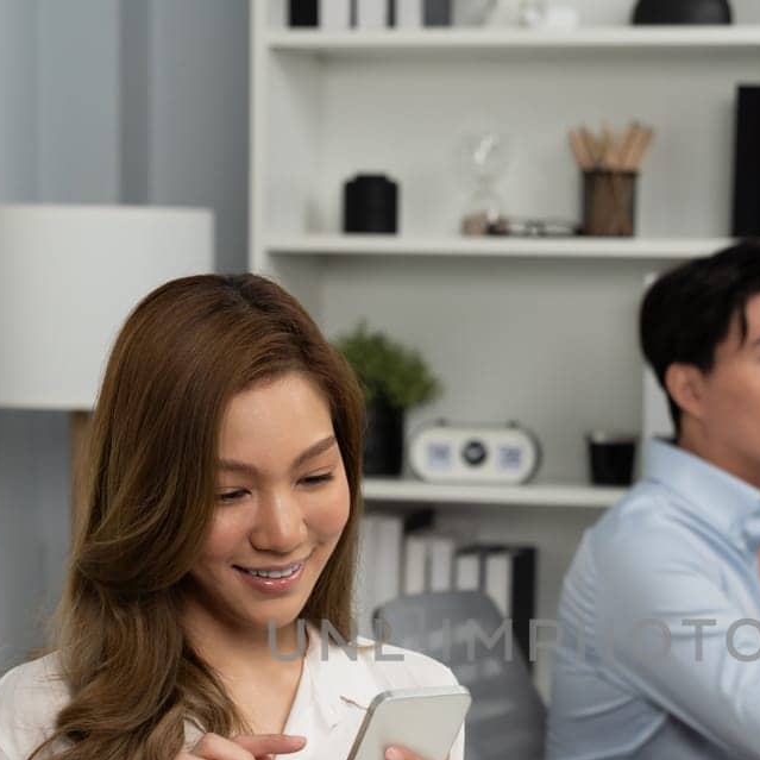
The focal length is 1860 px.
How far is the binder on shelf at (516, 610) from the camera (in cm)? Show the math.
Edge pixels: (497, 545), (527, 660)
True span ≈ 23.2 cm
Span in pixels = √((527 - 497)² + (660 - 545)²) = 119 px
Depth = focal length · true span / span in pixels = 1860 · 23.2 / 119 = 362.6 cm
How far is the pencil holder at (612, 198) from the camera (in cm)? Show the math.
Edge pixels: (608, 169), (609, 238)
True span ≈ 12.8 cm
Span in pixels = √((609 - 608)² + (238 - 169)²) = 69 px
Depth = focal length · true span / span in pixels = 1860 · 12.8 / 69 = 345.0 cm
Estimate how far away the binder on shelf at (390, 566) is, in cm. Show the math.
Edge pixels: (380, 512), (370, 635)
True span ≈ 23.7 cm
Span in pixels = √((380 - 370)² + (635 - 512)²) = 123 px
Depth = focal length · true span / span in pixels = 1860 · 23.7 / 123 = 358.4 cm
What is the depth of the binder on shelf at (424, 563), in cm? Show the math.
Edge pixels: (428, 532), (428, 592)
True span ≈ 11.3 cm
Span in pixels = 592 - 532 = 60 px
Depth = focal length · true span / span in pixels = 1860 · 11.3 / 60 = 350.3 cm
